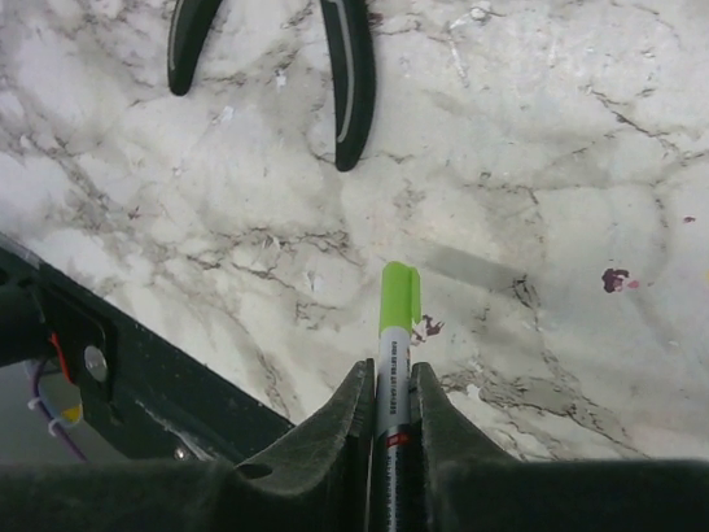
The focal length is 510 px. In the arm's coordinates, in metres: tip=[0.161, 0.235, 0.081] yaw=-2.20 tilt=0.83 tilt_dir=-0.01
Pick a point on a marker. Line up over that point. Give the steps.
Marker: at (398, 305)
Where the gripper would land: (405, 371)
Error right in the image ≈ -0.016 m
Error up in the image ≈ 0.014 m
Image right, in the arm's axes = (cos(yaw), sin(yaw)) = (cos(-2.20), sin(-2.20)) = (-0.589, -0.808)
Image up, in the arm's axes = (-sin(yaw), cos(yaw)) = (0.808, -0.589)
Move = error right × image right + error up × image up = -0.016 × (-0.589, -0.808) + 0.014 × (0.808, -0.589) = (0.021, 0.005) m
Target = tip + move = (0.161, 0.235) + (0.021, 0.005) = (0.182, 0.240) m
Distance to move = √(0.021² + 0.005²) = 0.022 m
Lined up to begin with (within 0.02 m)? 0.022 ≥ 0.02, so no
